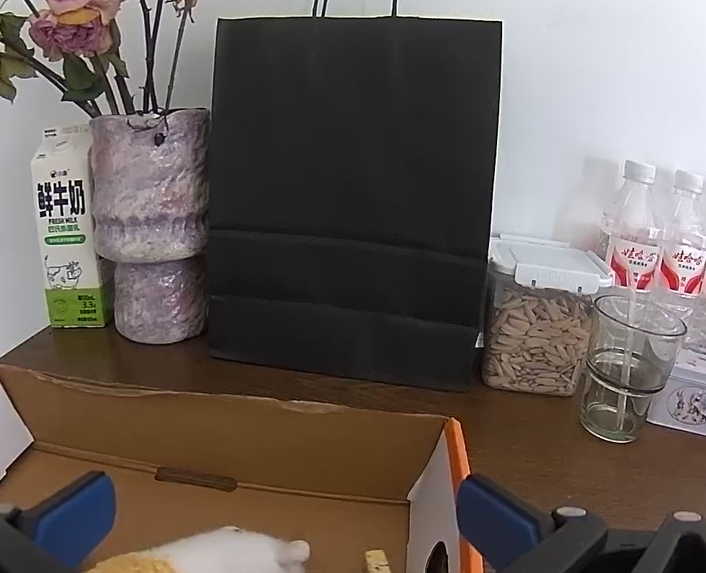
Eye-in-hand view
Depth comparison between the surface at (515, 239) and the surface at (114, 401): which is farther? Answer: the surface at (515, 239)
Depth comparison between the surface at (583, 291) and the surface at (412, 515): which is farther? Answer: the surface at (583, 291)
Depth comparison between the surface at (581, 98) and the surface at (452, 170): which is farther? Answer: the surface at (581, 98)
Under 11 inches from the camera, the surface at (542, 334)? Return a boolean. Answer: false
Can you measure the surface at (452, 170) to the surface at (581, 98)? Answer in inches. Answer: 7.8 inches
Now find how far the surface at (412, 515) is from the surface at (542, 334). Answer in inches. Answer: 9.0 inches
